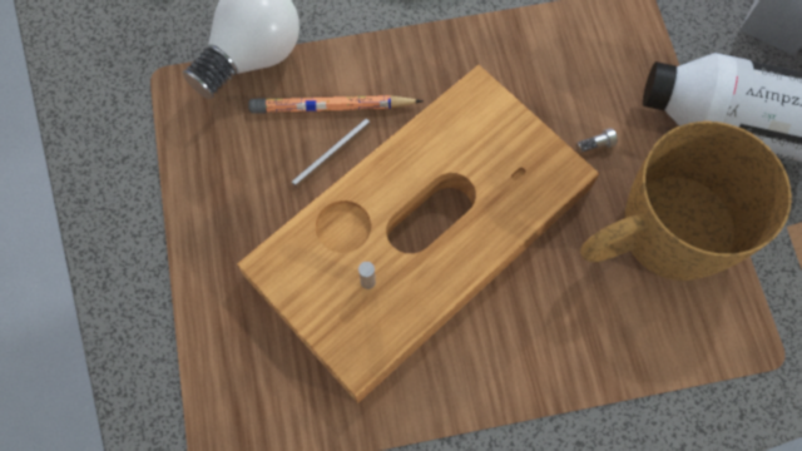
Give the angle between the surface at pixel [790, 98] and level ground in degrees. 13
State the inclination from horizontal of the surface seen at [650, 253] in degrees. 83
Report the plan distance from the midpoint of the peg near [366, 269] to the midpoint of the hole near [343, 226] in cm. 3.9
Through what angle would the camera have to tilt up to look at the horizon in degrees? 69
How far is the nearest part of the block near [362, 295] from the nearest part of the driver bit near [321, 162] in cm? 2.3
